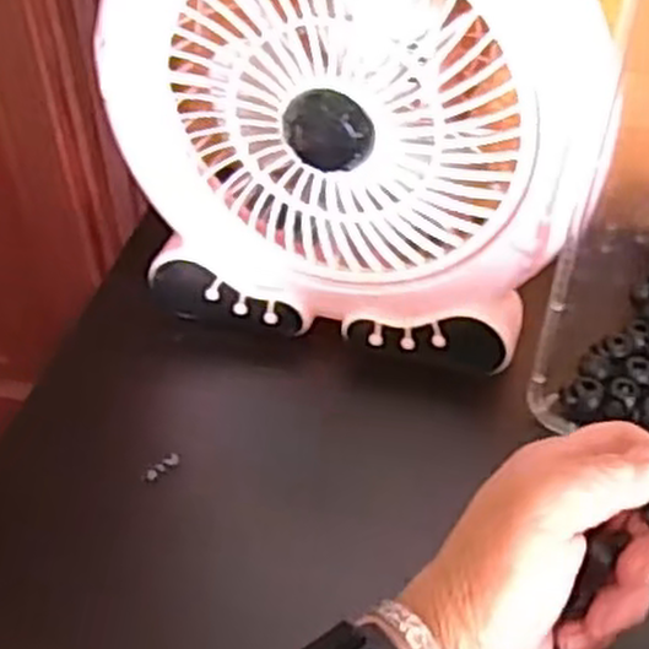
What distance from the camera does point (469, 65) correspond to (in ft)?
1.335

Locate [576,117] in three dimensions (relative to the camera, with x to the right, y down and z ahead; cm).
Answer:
(11.2, -9.3, 41.3)

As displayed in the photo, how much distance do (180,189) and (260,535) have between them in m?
0.227

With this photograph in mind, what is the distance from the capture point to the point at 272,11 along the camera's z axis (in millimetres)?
414

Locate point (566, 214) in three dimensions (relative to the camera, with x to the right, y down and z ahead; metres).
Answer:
(0.113, -0.051, 0.435)

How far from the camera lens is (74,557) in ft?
1.647

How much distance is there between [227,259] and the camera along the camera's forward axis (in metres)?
0.509

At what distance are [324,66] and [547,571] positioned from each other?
231mm

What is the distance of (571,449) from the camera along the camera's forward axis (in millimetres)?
350

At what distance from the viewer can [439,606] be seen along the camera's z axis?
31.5cm

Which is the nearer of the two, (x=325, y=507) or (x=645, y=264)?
(x=645, y=264)

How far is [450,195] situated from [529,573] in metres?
0.194

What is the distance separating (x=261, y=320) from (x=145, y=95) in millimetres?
132

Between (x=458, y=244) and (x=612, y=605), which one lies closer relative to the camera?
(x=612, y=605)

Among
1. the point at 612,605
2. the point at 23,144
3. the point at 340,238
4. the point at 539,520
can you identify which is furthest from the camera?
the point at 23,144

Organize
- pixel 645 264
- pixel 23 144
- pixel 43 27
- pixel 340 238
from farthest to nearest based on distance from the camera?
pixel 23 144 → pixel 43 27 → pixel 645 264 → pixel 340 238

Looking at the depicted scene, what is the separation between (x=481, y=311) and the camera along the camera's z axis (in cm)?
48.4

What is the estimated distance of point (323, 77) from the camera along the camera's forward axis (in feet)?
1.367

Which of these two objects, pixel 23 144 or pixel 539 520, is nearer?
pixel 539 520

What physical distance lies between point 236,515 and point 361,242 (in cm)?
20.1

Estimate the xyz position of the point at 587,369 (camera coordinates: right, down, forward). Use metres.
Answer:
(0.136, 0.024, 0.489)

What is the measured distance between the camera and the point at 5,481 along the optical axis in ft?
1.569
